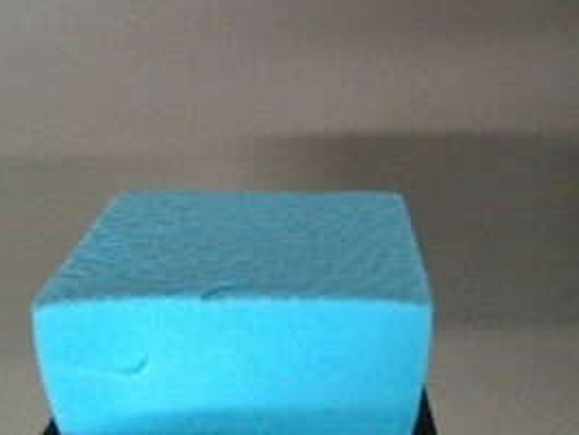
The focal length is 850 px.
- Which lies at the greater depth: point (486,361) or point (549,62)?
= point (486,361)
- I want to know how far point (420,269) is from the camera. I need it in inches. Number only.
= 5.7
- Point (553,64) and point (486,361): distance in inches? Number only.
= 4.0
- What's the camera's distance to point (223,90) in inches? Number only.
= 9.9
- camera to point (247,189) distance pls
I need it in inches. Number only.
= 10.4
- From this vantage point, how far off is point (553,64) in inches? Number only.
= 9.4
